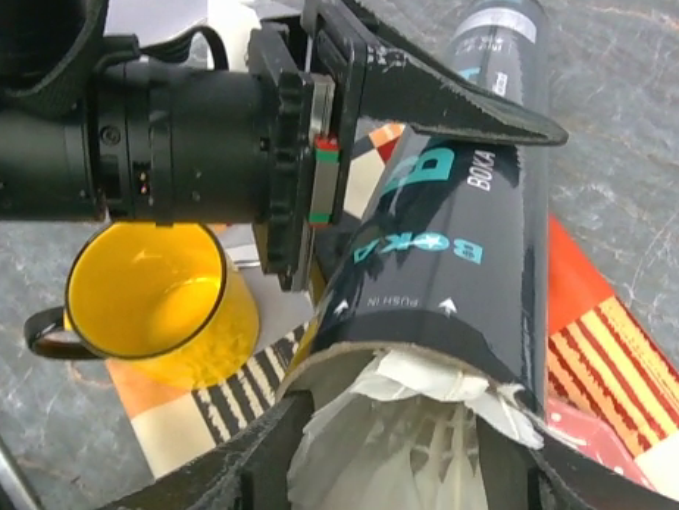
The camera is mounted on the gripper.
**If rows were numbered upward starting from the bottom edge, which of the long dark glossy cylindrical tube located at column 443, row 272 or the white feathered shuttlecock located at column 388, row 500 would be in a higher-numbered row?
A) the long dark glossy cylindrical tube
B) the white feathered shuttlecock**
A

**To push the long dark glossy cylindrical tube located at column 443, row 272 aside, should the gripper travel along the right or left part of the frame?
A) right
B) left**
A

